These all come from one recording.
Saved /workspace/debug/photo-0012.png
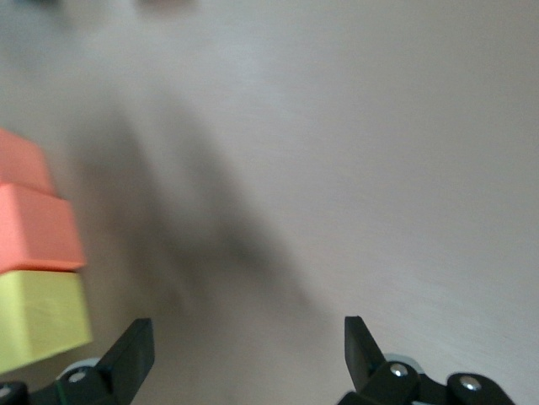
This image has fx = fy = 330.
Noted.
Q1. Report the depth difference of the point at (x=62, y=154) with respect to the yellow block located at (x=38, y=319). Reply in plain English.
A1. I'd say 8.2 cm.

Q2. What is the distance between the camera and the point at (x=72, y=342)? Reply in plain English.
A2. It's 24.2 cm away.

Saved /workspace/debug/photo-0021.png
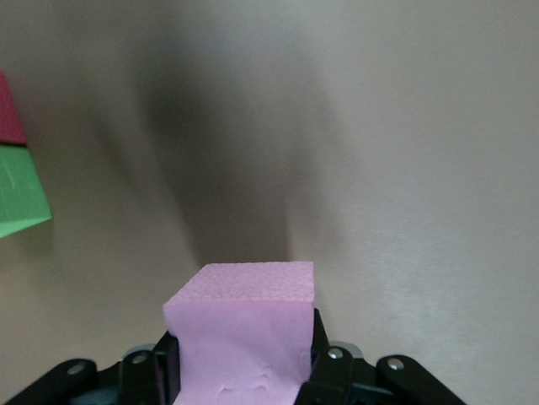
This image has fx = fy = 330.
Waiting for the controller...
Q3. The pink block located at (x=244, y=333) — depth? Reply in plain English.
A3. I'd say 12.4 cm.

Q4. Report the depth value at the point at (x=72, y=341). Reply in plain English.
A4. About 27.1 cm from the camera.

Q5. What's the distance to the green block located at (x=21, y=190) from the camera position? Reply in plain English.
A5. Roughly 24.4 cm.

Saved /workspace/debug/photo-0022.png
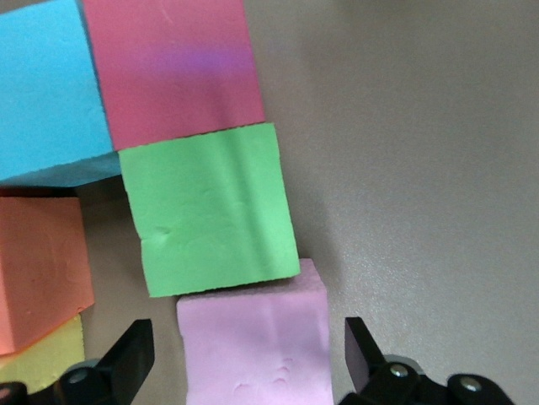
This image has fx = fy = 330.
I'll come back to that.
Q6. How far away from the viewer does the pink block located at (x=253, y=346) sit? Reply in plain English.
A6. It's about 12.5 cm away.

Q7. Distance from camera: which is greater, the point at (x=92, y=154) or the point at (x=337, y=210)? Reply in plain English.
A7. The point at (x=337, y=210), by depth.

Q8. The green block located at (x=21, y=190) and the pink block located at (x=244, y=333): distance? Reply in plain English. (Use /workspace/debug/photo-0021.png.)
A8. roughly 22.4 cm

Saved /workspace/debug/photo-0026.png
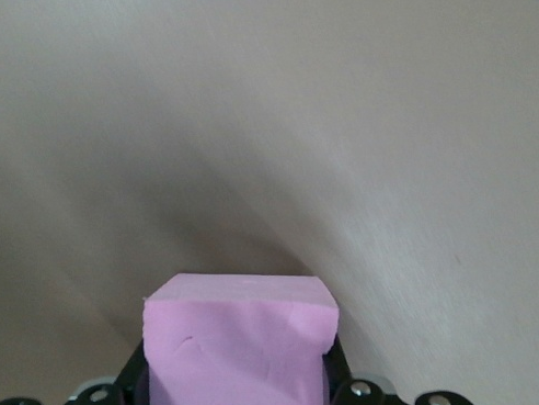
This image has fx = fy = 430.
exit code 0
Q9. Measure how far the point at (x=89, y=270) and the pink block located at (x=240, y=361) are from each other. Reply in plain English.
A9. Approximately 10.6 cm.

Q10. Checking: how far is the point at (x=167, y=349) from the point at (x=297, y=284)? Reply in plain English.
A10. My estimate is 5.7 cm.

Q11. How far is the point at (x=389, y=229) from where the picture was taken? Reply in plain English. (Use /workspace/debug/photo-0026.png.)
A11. 19.7 cm or so.

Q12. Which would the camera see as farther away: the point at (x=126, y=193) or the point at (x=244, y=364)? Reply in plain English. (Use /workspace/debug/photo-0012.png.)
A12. Farther: the point at (x=126, y=193)

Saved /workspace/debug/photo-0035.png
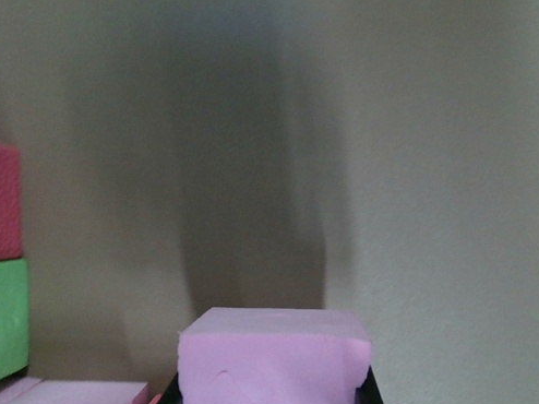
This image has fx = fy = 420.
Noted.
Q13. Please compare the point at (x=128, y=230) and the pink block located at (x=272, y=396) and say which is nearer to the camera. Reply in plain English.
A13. That's the pink block located at (x=272, y=396).

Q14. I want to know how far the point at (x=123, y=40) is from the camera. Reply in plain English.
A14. 24.4 cm, roughly.

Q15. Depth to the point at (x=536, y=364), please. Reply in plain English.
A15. Looks like 22.2 cm.

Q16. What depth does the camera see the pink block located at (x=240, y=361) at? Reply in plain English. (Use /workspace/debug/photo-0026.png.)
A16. 13.1 cm or so.

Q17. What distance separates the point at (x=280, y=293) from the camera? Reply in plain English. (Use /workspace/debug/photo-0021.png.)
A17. Maybe 13.0 cm.

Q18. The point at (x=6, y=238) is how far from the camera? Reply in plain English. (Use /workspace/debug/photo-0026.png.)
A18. Estimated at 20.5 cm.

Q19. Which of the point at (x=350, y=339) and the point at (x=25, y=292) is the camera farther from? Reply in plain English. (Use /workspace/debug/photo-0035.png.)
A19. Looks like the point at (x=25, y=292).

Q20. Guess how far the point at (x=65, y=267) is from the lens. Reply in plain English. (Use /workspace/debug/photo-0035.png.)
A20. Roughly 24.2 cm.

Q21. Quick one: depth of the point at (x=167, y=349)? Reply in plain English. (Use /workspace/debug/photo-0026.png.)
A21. The camera is 13.0 cm from the point at (x=167, y=349).

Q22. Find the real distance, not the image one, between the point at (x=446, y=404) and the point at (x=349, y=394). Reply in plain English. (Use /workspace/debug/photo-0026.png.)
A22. About 2.4 cm, straight-line.

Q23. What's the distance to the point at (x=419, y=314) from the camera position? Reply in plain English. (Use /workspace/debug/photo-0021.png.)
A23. The point at (x=419, y=314) sits about 22.7 cm away.

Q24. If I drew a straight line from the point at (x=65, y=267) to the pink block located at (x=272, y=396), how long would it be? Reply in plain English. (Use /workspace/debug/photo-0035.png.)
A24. My estimate is 16.1 cm.

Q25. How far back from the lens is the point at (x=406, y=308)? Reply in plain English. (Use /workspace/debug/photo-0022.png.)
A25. Roughly 18.4 cm.

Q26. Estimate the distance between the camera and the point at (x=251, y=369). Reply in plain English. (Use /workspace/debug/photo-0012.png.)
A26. It's 23.7 cm away.

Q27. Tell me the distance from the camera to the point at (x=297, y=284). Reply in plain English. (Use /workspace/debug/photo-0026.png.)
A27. It's 16.7 cm away.

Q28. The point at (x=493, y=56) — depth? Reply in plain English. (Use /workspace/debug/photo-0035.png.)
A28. Somewhere near 23.0 cm.

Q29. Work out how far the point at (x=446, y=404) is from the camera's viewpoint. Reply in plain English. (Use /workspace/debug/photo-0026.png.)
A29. 10.4 cm.

